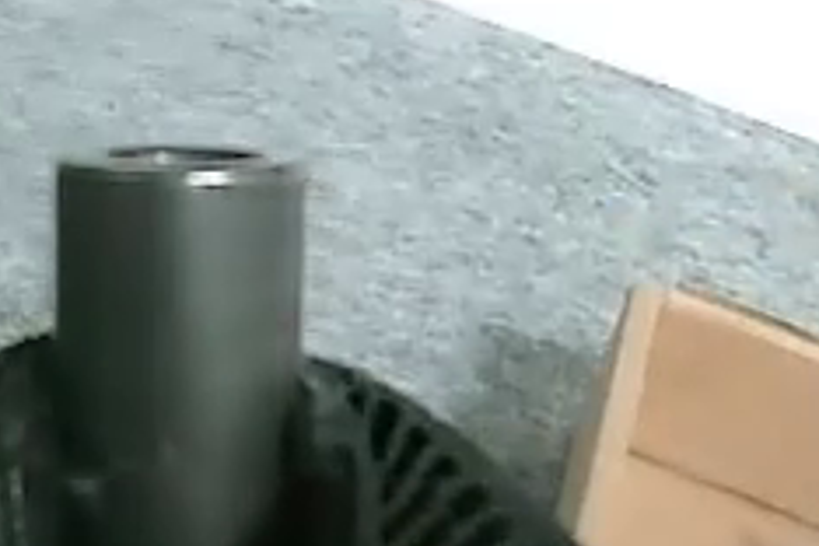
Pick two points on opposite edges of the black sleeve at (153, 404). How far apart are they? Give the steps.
Actual span ≈ 1.8 cm
Edges: (57, 404), (292, 404)
Span in the image = 292 − 57 = 235 px
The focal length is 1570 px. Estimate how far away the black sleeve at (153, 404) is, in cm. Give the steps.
Depth = focal length × actual span / span in the image = 1570 × 1.8 / 235 = 12.0 cm
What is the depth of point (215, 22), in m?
0.428
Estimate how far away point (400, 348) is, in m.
0.333
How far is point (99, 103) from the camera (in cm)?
38.1
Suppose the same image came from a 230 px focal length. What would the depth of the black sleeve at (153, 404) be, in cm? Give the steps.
Depth = focal length × actual span / span in the image = 230 × 1.8 / 235 = 1.8 cm
